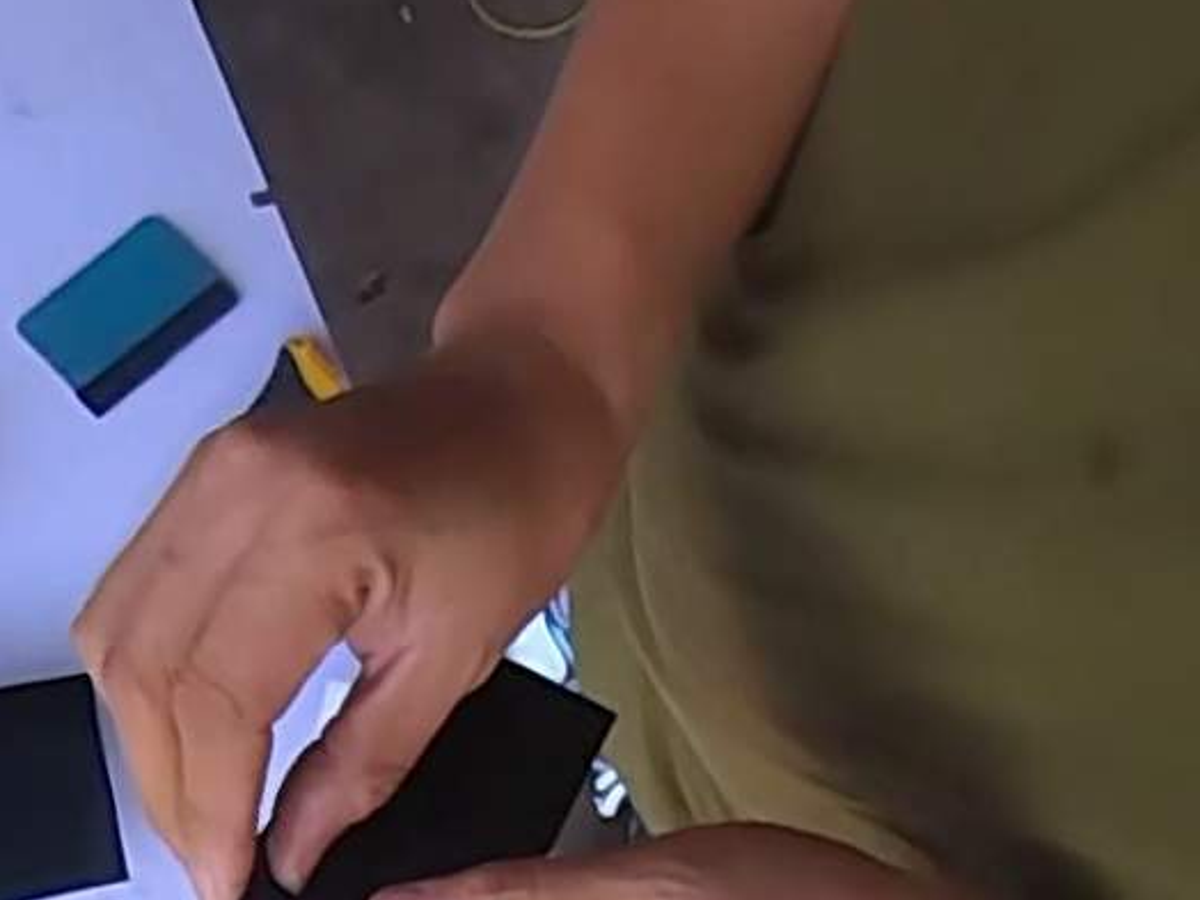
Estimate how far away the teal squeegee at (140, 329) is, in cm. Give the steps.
Edges: (56, 374), (204, 252)
Physical size ≈ 10.2 cm
Apparent size = √((204 - 56)² + (374 - 252)²) = 192 px
Focal length ≈ 1530 px
Distance from the camera = focal length × physical size / apparent size = 1530 × 10.2 / 192 = 81.3 cm
